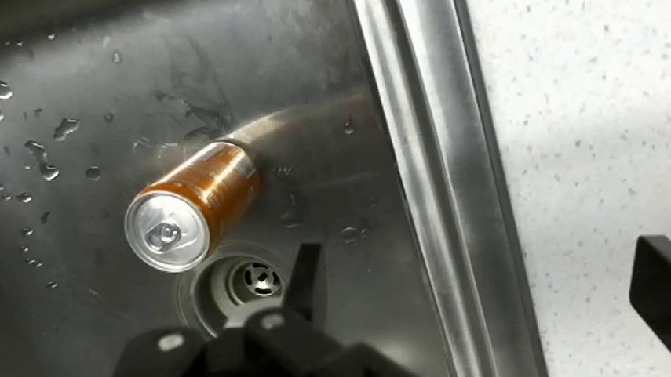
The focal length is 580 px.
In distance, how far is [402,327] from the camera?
18.36 inches

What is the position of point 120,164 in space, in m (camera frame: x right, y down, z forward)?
(-0.168, -0.019, 0.465)

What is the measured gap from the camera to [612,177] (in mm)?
277

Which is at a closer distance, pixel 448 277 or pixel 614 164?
pixel 614 164

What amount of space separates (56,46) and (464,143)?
12.65 inches

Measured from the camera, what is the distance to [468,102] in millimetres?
276

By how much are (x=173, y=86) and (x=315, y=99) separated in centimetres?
10.7

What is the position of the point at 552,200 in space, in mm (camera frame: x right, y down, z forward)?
(110, 6, 285)

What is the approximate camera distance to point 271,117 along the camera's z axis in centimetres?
43.0

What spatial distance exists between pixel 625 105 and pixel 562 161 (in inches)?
1.52

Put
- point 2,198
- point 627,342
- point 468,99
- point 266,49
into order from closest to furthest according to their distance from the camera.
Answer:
point 468,99 → point 627,342 → point 266,49 → point 2,198

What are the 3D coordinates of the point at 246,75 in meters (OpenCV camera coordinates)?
(-0.064, -0.082, 0.423)

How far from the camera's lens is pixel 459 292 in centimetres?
30.7

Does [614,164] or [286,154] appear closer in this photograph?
[614,164]

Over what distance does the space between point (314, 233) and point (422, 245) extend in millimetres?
162

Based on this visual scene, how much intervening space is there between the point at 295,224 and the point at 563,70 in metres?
0.250

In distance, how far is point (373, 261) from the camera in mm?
452

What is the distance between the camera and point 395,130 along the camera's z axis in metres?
0.291

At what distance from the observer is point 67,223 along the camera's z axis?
0.489 metres

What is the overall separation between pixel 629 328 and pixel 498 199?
0.103 metres

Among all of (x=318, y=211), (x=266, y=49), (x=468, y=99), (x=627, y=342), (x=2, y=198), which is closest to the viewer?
(x=468, y=99)

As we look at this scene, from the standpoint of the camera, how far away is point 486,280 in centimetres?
30.1
